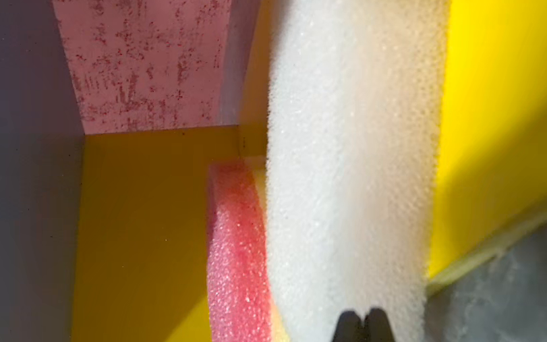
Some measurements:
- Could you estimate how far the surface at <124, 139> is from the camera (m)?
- 0.408 m
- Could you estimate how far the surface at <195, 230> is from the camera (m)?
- 0.386 m
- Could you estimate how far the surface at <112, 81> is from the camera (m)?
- 0.640 m
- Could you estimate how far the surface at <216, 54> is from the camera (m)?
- 0.630 m
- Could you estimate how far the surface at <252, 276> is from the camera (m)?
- 0.222 m
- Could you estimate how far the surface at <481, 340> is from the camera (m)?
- 0.121 m
